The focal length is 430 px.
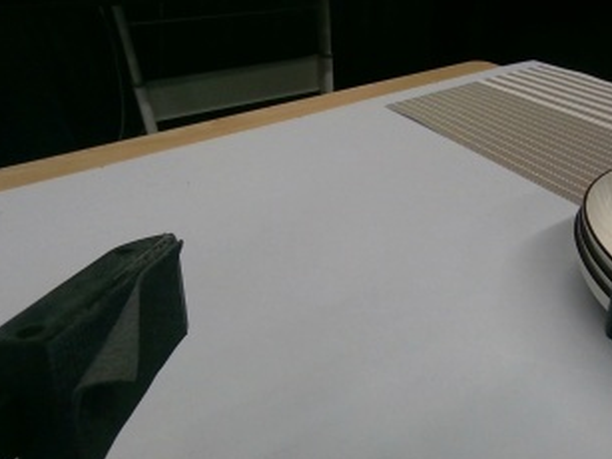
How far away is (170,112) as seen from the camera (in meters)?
1.675

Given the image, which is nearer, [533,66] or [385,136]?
[385,136]

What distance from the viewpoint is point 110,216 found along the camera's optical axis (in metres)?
0.342

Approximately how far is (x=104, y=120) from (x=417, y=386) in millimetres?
1678

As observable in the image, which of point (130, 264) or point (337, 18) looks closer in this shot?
point (130, 264)

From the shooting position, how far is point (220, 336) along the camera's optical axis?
0.237m

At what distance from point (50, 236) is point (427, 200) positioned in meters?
0.275

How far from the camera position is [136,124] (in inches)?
66.22

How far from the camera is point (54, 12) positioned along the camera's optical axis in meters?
1.426

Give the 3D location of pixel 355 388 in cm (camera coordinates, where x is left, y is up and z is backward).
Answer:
(-2.4, -7.5, -20.4)

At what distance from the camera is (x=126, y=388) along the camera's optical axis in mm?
73

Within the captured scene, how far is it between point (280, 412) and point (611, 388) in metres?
0.156

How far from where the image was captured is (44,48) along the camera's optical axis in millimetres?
1426

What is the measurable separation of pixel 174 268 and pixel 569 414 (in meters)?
0.187

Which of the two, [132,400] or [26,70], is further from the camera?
[26,70]

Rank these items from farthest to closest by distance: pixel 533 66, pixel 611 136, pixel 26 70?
1. pixel 26 70
2. pixel 533 66
3. pixel 611 136

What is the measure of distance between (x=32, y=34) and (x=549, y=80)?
1.474 metres

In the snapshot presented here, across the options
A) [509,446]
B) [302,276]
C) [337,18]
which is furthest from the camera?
[337,18]

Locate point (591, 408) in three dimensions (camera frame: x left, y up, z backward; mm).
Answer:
(-130, -81, -183)

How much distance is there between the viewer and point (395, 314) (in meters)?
0.239

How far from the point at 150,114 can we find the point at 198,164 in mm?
1350

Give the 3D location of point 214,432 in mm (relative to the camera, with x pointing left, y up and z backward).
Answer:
(39, -88, -193)

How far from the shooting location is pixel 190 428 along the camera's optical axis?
19.5 centimetres
